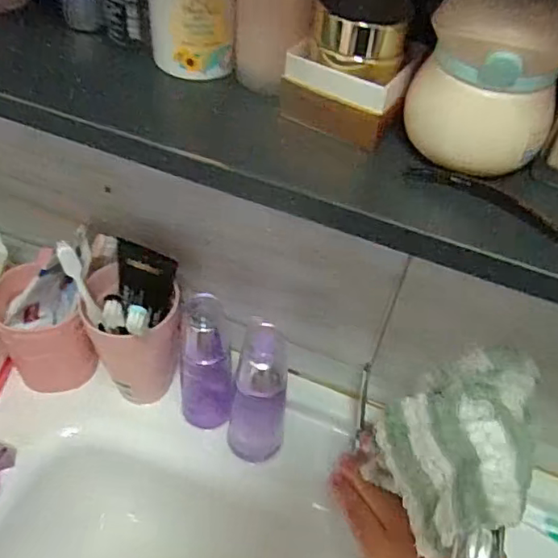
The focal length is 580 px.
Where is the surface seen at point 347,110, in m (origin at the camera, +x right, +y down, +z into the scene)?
(0.033, -0.080, 0.272)

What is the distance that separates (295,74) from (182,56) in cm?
6.5

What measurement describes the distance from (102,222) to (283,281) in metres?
0.17

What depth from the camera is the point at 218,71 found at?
0.31 m

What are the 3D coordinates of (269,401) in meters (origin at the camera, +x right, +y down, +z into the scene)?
(-0.008, 0.100, 0.470)

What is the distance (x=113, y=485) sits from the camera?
1.837ft

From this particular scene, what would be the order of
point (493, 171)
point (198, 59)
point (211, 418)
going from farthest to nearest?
point (211, 418), point (198, 59), point (493, 171)

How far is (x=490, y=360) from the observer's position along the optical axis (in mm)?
338

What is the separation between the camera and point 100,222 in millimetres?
509

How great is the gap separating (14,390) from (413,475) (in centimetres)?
40.8

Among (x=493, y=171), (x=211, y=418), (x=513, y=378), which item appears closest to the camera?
(x=493, y=171)

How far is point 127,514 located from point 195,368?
0.577ft

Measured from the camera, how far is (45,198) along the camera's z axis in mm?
574

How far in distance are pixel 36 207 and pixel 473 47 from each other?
0.48 metres

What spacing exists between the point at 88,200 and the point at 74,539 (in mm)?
311

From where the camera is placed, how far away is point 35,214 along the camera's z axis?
0.59 meters

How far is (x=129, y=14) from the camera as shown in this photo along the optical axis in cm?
31.1

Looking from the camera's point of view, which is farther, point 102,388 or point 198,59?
point 102,388

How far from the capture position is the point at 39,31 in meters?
0.34

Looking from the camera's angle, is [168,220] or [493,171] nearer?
[493,171]

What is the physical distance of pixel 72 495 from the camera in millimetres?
540

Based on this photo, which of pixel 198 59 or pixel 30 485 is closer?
pixel 198 59

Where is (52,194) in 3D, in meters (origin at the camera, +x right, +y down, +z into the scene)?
(-0.223, -0.083, 0.570)
